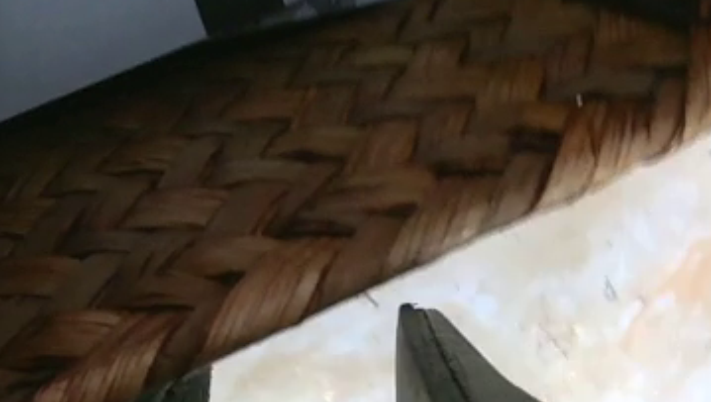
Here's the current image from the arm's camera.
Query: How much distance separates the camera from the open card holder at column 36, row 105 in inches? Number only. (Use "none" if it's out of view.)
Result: none
